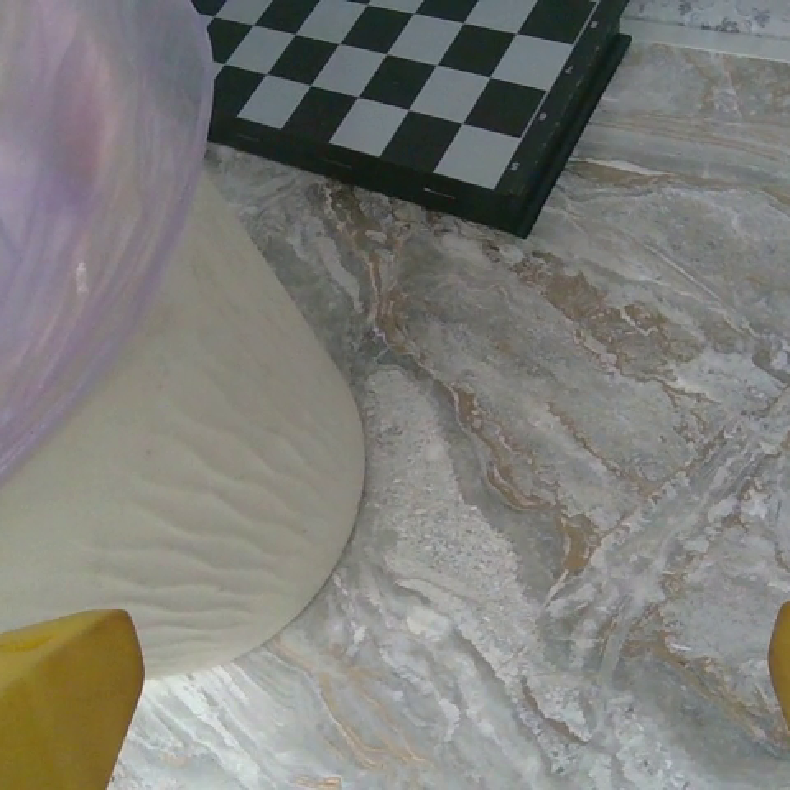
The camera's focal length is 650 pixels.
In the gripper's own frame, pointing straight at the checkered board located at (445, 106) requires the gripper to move up.
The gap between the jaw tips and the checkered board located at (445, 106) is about 0.38 m.
